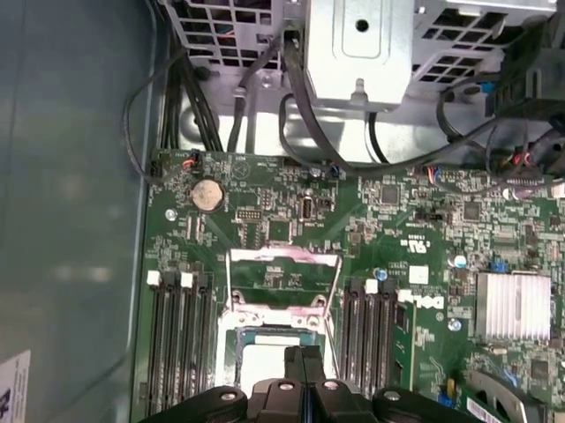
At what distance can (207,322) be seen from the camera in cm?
22.9

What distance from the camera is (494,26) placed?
0.18 meters

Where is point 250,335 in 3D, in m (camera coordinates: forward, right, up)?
(0.224, -0.020, -0.077)

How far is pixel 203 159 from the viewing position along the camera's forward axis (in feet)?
0.77

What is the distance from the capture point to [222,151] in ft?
0.81

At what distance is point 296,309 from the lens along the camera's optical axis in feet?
0.75

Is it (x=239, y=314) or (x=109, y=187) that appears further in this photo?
(x=239, y=314)

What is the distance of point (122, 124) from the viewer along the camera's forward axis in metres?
0.19

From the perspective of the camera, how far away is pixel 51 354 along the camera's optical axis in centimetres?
14.0

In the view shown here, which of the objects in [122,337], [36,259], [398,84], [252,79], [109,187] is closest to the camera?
[36,259]

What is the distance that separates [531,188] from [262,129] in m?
0.19

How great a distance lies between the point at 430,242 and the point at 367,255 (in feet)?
0.15

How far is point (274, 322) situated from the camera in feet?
0.74

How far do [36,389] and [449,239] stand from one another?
0.24 m

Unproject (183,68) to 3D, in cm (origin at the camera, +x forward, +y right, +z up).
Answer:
(24.1, -6.8, 10.3)

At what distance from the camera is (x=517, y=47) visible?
0.19m

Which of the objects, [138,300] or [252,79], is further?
[252,79]

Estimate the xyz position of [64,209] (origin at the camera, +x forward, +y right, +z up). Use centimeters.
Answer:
(14.5, -9.1, 0.3)

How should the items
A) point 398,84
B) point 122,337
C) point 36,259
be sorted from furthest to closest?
point 122,337 → point 398,84 → point 36,259

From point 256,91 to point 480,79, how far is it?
0.15 metres

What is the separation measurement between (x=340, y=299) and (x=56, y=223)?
169 mm

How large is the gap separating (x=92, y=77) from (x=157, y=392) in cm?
19.0

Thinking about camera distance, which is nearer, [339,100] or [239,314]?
[339,100]
